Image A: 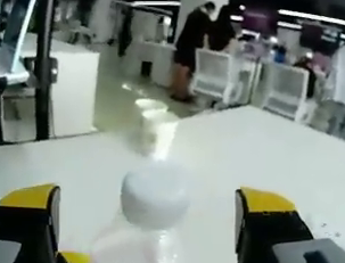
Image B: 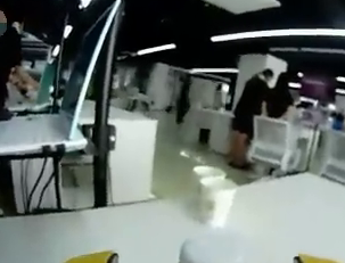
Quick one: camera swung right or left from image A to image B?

left

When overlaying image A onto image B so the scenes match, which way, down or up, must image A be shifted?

down

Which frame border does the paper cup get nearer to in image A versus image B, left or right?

left

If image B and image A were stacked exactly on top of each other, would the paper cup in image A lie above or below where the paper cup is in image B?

above

